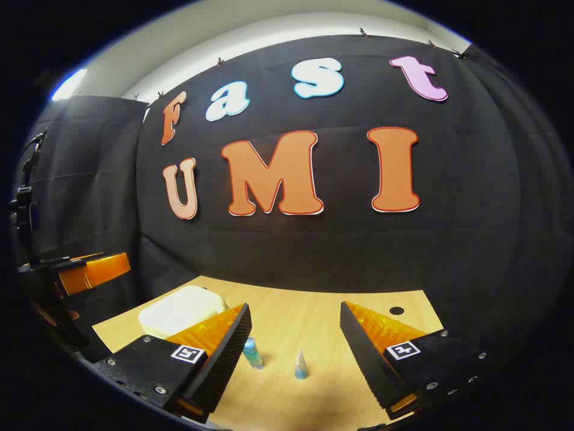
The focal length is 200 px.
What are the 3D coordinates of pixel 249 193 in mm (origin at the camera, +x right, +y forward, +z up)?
(-138, 700, 92)

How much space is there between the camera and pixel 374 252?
2.058ft

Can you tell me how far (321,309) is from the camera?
0.615m

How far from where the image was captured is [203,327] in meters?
0.102

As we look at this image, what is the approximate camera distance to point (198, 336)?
0.292 ft

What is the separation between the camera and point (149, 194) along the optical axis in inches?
35.56

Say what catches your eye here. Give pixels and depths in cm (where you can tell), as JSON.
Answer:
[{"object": "small pointed blue tube", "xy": [301, 365], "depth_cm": 27.9}, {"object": "blue bottle", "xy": [252, 353], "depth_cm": 30.9}, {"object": "wooden table", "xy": [324, 311], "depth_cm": 60.3}, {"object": "suitcase", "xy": [178, 311]}]

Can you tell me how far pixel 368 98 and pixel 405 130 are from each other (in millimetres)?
176

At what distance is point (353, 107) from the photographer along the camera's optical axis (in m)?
0.525

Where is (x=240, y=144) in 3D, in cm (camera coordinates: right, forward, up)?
(-17.1, 65.8, 29.8)

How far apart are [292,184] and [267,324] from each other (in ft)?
1.799

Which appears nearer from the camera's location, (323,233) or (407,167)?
(407,167)

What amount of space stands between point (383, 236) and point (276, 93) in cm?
70.5

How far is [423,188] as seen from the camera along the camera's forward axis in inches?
20.55

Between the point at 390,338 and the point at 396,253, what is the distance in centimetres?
62.5

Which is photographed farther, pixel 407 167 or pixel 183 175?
pixel 183 175

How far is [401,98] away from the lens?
1.513ft

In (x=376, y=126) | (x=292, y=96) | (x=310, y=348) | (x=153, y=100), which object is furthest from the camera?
(x=153, y=100)
